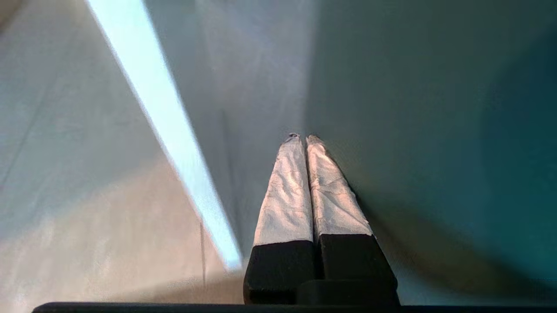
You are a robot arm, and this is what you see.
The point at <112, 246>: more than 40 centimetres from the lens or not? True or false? True
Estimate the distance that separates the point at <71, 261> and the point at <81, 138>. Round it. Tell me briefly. About 48 centimetres.
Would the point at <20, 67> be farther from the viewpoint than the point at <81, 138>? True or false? True
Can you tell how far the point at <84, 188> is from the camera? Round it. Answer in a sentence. The depth is 86 centimetres.
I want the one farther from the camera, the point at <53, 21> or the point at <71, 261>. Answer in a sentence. The point at <53, 21> lies farther out.
